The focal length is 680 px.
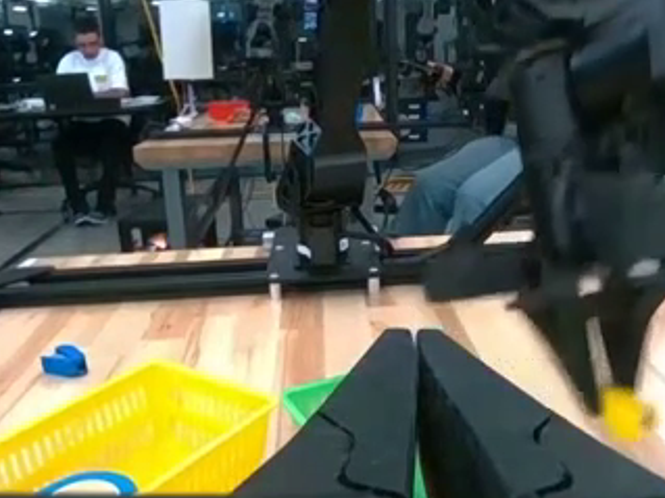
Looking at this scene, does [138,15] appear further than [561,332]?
Yes

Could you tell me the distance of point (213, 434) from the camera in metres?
0.44

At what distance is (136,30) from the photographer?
406.9 centimetres

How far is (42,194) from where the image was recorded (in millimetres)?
4271

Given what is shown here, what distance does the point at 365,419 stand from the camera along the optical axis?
7.3 cm

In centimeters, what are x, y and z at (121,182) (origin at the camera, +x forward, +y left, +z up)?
(372.5, 114.7, 36.5)

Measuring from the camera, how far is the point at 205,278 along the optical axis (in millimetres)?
765

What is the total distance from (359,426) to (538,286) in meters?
0.32

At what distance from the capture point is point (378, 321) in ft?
2.14

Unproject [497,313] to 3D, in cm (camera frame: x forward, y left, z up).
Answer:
(65.4, -16.1, -6.3)

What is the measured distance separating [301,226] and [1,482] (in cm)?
42.6

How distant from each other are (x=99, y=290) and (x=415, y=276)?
0.35 meters

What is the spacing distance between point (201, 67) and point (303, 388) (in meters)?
1.78

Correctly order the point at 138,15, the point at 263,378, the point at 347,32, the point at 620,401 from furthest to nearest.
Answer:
1. the point at 138,15
2. the point at 347,32
3. the point at 263,378
4. the point at 620,401

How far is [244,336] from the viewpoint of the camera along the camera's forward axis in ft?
2.10

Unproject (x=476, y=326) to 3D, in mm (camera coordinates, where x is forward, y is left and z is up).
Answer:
(629, -135, -72)

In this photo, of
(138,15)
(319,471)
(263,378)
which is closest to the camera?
(319,471)

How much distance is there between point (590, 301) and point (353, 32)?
1.205 ft

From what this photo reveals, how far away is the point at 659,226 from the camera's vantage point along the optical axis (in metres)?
0.33

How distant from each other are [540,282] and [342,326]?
300mm

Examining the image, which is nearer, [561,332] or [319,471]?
[319,471]

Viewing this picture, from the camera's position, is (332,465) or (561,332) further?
(561,332)

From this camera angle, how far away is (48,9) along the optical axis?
4.03m
